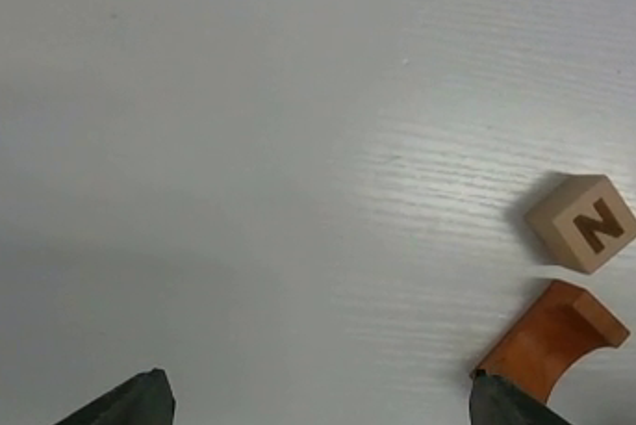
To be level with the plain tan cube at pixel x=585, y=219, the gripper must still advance 0.130 metres.
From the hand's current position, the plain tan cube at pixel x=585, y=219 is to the right.
